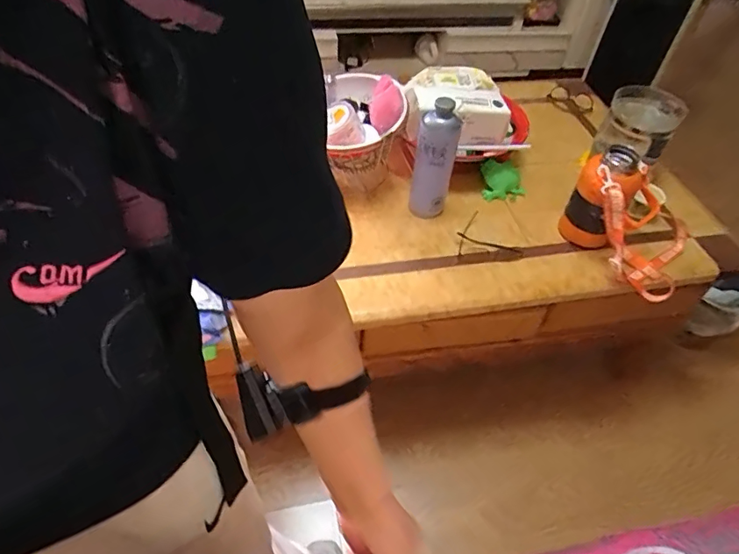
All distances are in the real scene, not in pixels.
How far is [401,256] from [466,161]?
320mm

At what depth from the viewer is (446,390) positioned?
1280 mm

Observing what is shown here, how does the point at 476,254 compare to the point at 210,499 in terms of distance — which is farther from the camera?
the point at 476,254

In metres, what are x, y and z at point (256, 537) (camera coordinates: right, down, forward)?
(-0.124, 0.287, 0.547)

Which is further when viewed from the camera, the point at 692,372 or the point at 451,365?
the point at 692,372

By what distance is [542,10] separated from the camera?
2.274 meters

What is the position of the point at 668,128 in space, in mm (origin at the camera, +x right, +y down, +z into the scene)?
(664, -330, 1106)

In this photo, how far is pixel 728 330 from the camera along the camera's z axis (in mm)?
1375

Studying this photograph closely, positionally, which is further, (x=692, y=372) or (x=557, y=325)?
(x=692, y=372)

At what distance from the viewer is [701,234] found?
1105mm

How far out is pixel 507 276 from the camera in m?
0.982

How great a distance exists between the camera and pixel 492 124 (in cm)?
109.6

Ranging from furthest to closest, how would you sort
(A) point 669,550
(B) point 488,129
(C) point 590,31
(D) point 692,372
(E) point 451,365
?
(C) point 590,31, (D) point 692,372, (E) point 451,365, (B) point 488,129, (A) point 669,550

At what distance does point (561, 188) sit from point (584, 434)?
668mm

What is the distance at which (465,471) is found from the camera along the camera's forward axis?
125.1cm

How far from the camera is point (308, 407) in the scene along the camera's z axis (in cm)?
43.1

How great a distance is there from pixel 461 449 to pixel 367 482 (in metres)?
0.917

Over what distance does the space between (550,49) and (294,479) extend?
6.816ft

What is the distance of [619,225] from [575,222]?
88 millimetres

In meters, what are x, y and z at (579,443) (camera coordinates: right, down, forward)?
(0.564, 0.449, 1.338)

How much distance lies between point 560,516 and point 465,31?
213.5 cm

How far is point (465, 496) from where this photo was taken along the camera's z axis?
120.5 cm

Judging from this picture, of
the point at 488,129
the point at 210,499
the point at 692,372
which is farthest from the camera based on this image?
the point at 692,372
